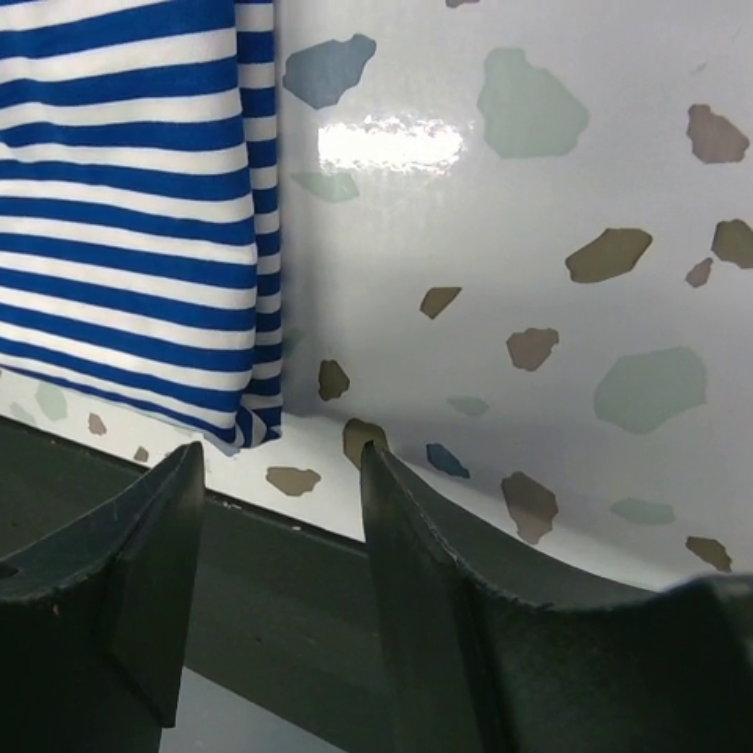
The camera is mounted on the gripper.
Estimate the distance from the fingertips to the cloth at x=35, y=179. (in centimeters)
Estimated at 9.0cm.
